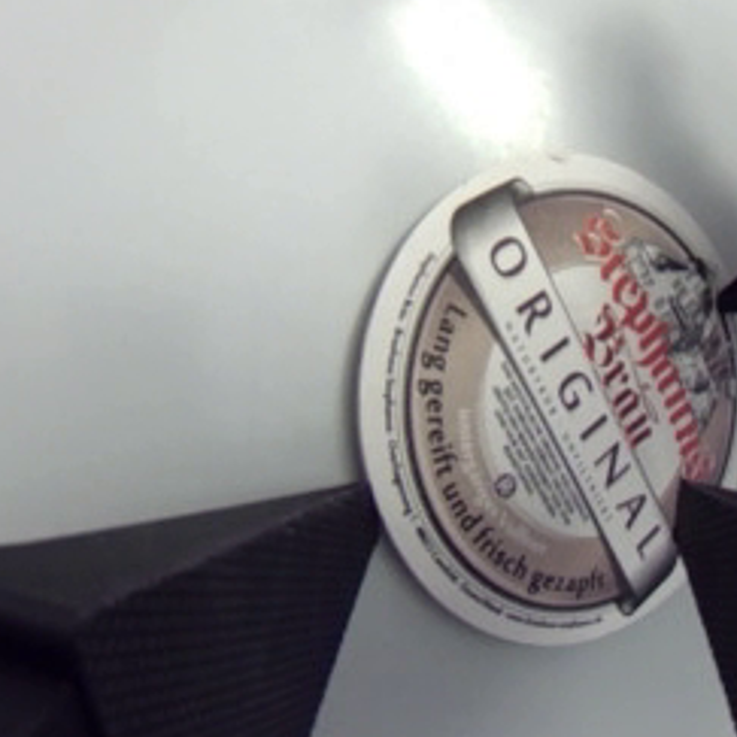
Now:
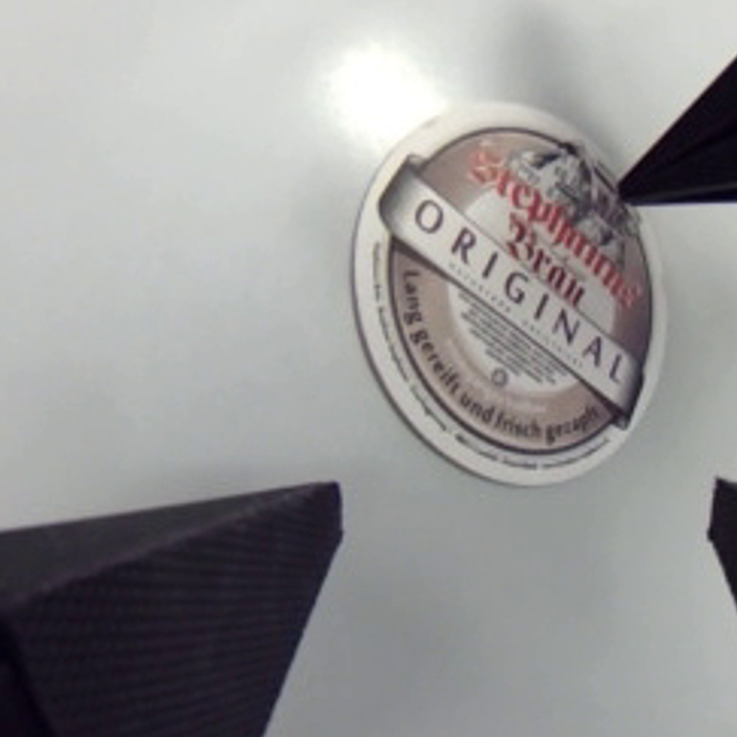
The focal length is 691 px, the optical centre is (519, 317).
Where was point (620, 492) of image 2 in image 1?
hidden
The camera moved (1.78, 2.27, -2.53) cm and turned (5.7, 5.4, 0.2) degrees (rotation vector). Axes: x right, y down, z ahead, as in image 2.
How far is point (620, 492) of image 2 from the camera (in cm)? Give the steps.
Same point in image 1: hidden, so can't triangulate
Depth ≈ 18.9 cm
